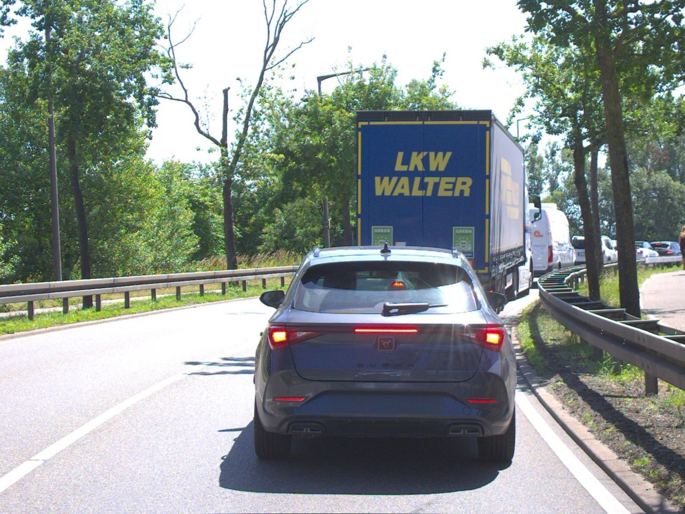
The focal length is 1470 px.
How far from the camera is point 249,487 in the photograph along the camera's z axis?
888cm

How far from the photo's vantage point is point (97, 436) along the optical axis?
1116 centimetres

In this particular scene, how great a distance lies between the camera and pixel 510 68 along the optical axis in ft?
93.8

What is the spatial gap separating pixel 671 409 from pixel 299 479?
12.7 feet

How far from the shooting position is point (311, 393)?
884cm

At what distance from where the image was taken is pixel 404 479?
9.34 meters

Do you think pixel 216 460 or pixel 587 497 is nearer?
pixel 587 497

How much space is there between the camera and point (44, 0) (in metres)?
31.2

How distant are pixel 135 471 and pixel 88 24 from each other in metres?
22.0

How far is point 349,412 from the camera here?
27.7ft

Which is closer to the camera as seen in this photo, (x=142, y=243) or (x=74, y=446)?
(x=74, y=446)

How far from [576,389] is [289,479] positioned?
5.05 meters

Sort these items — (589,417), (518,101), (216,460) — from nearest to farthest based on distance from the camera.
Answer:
(216,460)
(589,417)
(518,101)

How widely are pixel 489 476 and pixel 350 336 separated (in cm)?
138

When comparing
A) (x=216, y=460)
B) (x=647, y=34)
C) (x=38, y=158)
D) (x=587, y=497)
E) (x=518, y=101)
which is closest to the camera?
(x=587, y=497)

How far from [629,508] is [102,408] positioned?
5946mm

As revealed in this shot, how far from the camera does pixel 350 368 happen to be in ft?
29.0

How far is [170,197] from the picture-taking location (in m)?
47.3

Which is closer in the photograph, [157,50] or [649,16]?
[649,16]

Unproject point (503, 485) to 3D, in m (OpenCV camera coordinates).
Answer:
(0.99, 1.40, 9.06)

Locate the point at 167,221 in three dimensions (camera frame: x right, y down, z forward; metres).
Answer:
(-6.01, -1.21, 50.12)

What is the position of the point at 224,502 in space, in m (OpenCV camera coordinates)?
(-0.68, 1.40, 8.43)

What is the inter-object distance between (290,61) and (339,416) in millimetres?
35126
